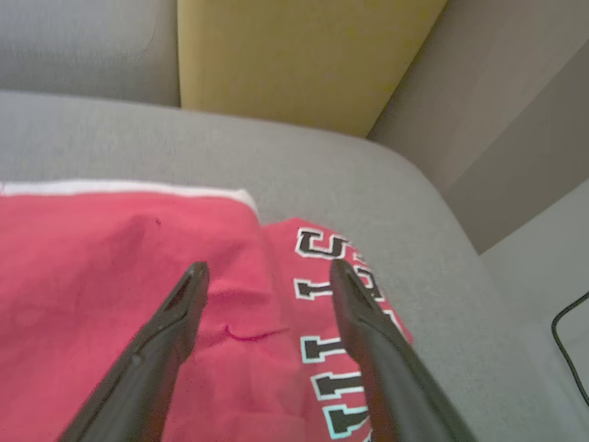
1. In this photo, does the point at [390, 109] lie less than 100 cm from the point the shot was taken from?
yes
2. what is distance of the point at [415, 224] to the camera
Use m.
Around 0.279 m.
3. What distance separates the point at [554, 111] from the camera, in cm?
Depth: 34.3 cm.
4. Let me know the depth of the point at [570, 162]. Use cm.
Roughly 41.8 cm.
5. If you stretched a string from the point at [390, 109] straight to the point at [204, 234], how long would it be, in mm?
Around 455 mm, point to point.
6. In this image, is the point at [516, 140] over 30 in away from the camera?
no
